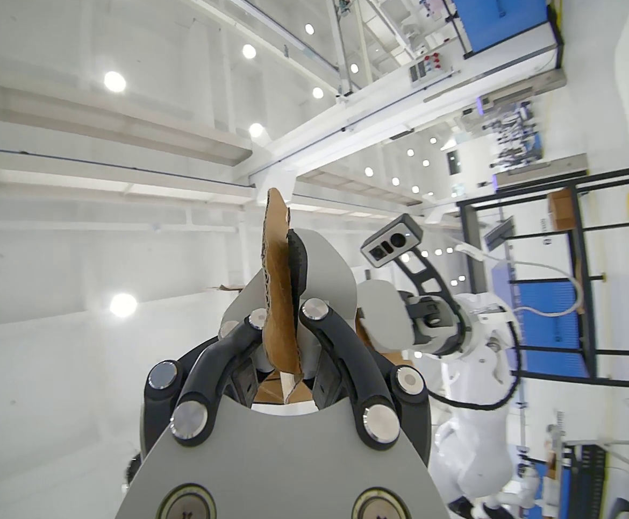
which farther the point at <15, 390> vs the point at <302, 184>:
the point at <302, 184>
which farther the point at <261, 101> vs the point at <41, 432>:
the point at <261, 101>
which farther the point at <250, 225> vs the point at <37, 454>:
the point at <250, 225>
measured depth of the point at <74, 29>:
221 centimetres
